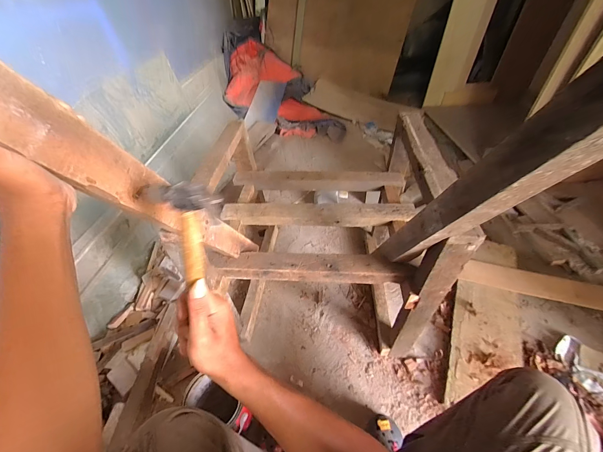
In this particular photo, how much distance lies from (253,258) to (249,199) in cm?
27.3

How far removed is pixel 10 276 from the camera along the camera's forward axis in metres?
0.213

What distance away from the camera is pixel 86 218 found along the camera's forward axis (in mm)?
973

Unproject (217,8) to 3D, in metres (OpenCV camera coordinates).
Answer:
(-0.620, -1.607, 1.959)

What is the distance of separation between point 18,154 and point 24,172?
0.58 inches

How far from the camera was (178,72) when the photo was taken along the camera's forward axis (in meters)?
1.534

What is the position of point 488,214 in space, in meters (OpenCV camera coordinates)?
(0.248, -0.015, 0.354)

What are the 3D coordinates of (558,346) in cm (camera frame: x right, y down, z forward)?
(79.4, 37.3, 82.9)

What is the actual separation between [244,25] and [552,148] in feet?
8.310

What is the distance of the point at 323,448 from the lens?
0.312 meters

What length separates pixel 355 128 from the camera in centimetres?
186.2

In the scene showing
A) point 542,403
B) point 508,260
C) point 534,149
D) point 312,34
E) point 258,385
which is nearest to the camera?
point 534,149

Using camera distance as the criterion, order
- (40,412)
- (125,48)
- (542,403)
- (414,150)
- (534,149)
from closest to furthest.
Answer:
(40,412), (534,149), (542,403), (414,150), (125,48)

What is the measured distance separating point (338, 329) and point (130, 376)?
0.670 metres

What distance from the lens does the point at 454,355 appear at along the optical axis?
2.647ft

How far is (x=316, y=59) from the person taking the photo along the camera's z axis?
6.988 ft

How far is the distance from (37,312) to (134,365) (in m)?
0.803

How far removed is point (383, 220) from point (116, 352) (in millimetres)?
944

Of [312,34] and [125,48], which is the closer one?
[125,48]

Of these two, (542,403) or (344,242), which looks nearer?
(542,403)

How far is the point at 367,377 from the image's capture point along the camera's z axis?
80.4 cm

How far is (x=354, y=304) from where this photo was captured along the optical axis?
38.12 inches

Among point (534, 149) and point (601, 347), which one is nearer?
point (534, 149)
